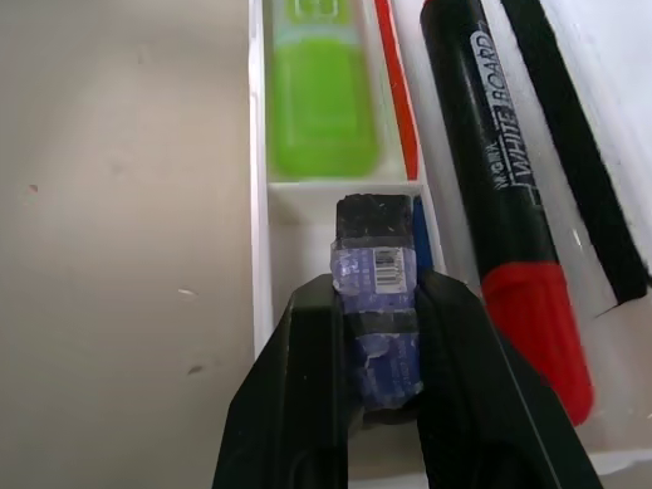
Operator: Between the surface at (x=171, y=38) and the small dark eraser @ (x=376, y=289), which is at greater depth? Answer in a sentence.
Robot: Of the two, the surface at (x=171, y=38) and the small dark eraser @ (x=376, y=289), the farther is the surface at (x=171, y=38).
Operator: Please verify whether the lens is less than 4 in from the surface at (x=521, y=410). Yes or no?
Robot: Yes
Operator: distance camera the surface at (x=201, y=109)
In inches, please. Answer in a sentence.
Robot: The depth at the surface at (x=201, y=109) is 5.3 in.
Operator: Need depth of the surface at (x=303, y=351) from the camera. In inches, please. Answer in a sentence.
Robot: Measured from the camera, the surface at (x=303, y=351) is 2.7 in away.
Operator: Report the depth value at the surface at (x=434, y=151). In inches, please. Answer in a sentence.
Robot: In camera coordinates, the surface at (x=434, y=151) has a depth of 5.2 in.
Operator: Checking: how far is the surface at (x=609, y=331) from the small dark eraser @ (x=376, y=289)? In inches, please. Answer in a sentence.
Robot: The distance from the surface at (x=609, y=331) to the small dark eraser @ (x=376, y=289) is 2.6 in.
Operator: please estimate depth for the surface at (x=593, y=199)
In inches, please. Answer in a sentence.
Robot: The range from the camera to the surface at (x=593, y=199) is 4.8 in.
